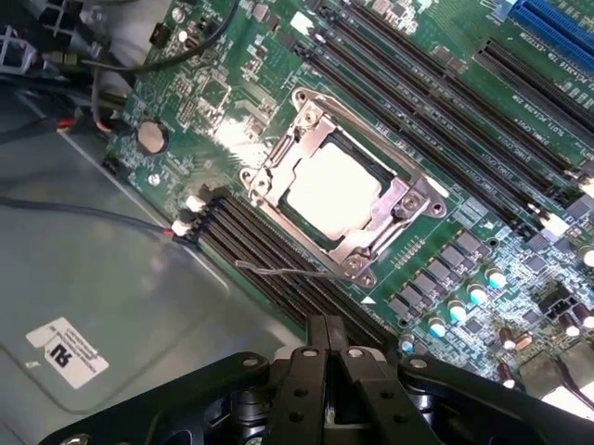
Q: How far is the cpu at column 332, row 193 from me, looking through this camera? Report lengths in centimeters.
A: The distance between the lens and the cpu at column 332, row 193 is 19.9 centimeters.
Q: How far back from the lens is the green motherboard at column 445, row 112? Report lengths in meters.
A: Looking through the camera, the green motherboard at column 445, row 112 is about 0.175 meters away.
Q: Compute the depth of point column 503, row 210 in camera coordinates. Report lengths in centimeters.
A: The distance from the camera to point column 503, row 210 is 17.6 centimeters.
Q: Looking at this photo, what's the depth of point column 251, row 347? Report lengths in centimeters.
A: Point column 251, row 347 lies at roughly 21.5 centimeters from the camera.
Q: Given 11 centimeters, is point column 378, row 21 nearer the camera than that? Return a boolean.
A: false
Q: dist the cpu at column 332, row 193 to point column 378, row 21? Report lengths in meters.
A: The distance from the cpu at column 332, row 193 to point column 378, row 21 is 0.087 meters.
